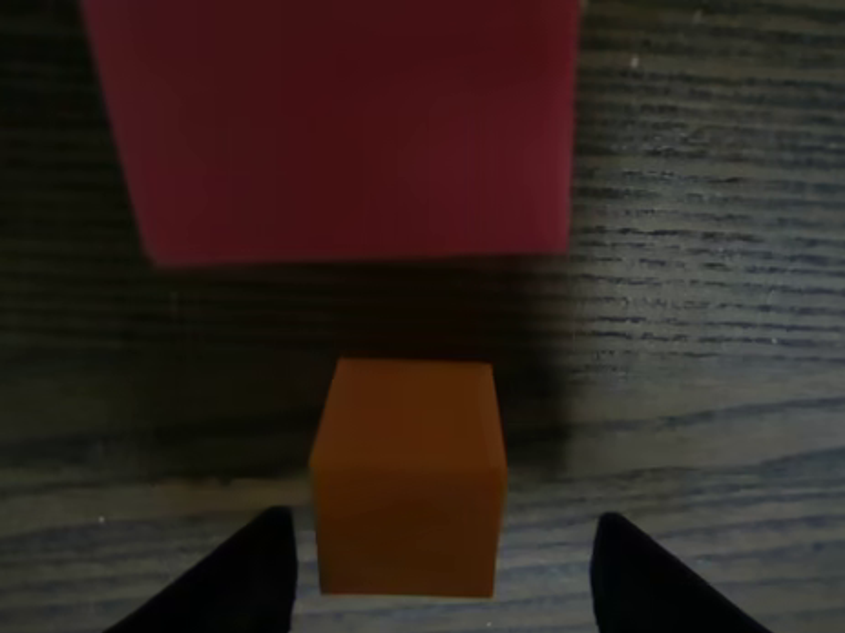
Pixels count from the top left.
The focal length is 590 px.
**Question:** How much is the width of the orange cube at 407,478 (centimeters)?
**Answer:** The orange cube at 407,478: about 2.5 cm.

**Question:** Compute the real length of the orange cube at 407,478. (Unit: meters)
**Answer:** 0.035 m or so.

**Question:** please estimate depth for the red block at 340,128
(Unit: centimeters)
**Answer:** About 5.1 cm.

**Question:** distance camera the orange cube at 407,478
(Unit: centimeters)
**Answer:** Approximately 7.5 cm.

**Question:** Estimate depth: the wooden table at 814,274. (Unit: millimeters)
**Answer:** 92 mm, roughly.

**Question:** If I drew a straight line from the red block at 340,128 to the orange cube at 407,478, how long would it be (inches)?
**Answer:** Just about 1.7 in.

